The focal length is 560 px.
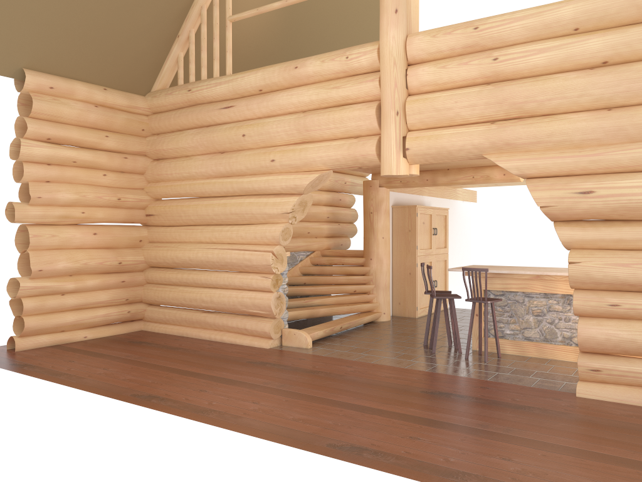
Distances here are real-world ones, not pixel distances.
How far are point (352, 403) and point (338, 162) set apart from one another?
3572mm

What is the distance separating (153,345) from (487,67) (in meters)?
6.49

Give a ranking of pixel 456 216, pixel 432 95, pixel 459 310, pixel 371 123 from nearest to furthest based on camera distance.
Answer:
pixel 432 95 → pixel 371 123 → pixel 459 310 → pixel 456 216

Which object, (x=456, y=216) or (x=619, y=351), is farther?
(x=456, y=216)

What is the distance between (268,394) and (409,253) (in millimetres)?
6370

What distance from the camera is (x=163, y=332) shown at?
10.1 m

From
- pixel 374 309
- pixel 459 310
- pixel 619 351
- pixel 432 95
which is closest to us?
pixel 619 351

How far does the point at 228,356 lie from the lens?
8238 millimetres

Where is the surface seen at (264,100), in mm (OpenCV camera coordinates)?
(-892, -2227, 8836)

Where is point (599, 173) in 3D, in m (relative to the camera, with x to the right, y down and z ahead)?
(3.12, -0.76, 6.23)

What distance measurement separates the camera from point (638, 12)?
595 centimetres

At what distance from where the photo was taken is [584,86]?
243 inches

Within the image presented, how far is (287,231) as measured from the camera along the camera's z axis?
8858 millimetres

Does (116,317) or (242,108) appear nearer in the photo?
(242,108)

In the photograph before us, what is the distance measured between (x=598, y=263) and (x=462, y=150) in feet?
6.82

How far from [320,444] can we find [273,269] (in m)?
4.24

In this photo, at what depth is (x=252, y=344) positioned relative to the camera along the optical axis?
352 inches

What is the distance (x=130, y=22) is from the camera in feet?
30.5

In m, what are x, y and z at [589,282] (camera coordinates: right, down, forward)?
(2.98, 0.46, 6.18)

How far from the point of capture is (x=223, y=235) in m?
9.45

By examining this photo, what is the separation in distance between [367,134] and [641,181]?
11.5ft

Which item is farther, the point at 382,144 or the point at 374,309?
the point at 374,309

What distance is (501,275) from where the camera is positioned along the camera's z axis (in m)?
8.33
